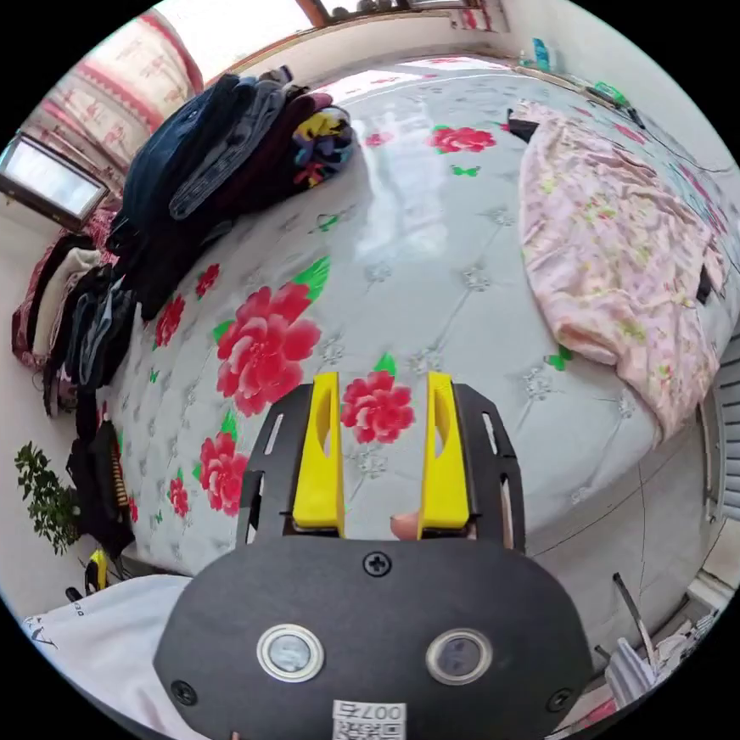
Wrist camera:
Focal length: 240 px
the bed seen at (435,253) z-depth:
0.32 metres
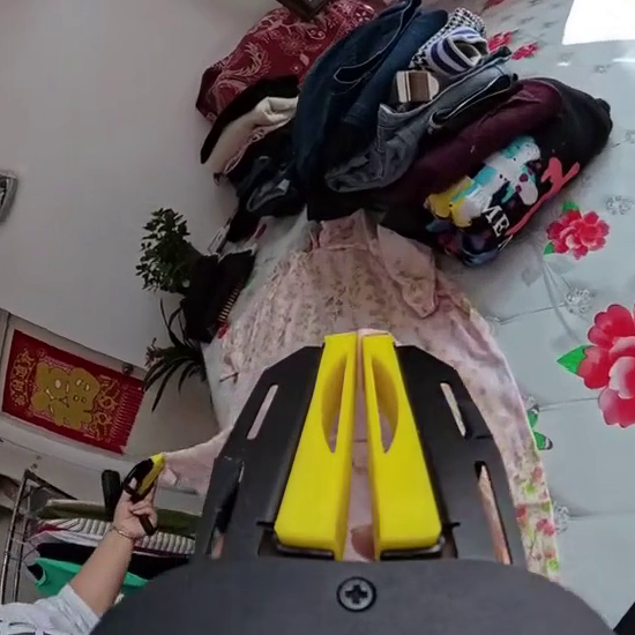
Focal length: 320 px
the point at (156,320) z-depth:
2.21 metres
